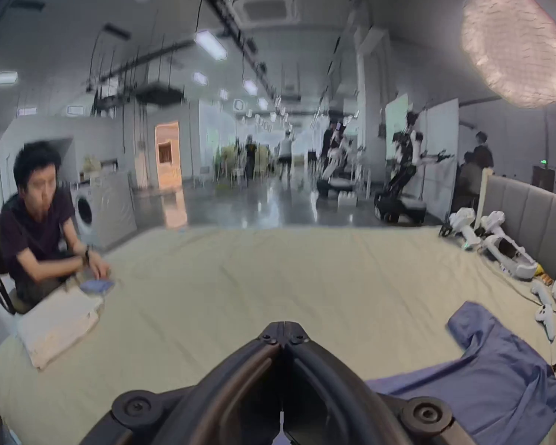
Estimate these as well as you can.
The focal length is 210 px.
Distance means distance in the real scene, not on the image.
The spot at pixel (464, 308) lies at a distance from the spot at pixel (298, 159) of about 650 centimeters.
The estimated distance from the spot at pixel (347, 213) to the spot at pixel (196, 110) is 590 centimeters.
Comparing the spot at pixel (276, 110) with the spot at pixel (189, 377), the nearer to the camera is the spot at pixel (189, 377).
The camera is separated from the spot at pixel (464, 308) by 35 centimeters.
